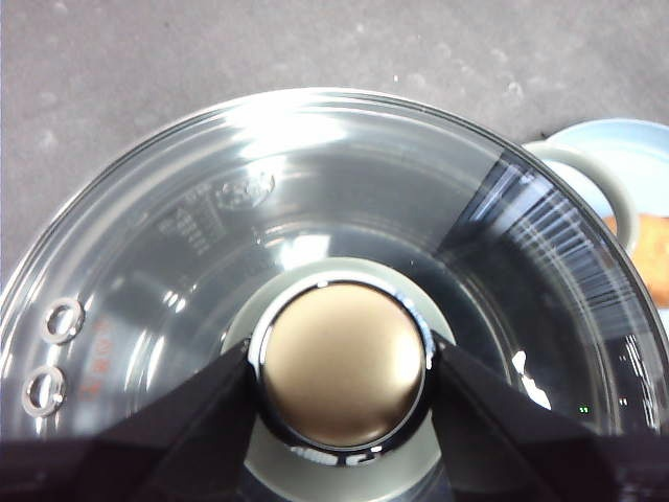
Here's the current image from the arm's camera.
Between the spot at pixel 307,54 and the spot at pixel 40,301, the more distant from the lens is the spot at pixel 307,54.
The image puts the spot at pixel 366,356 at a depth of 10 cm.
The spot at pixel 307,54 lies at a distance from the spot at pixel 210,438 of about 35 cm.
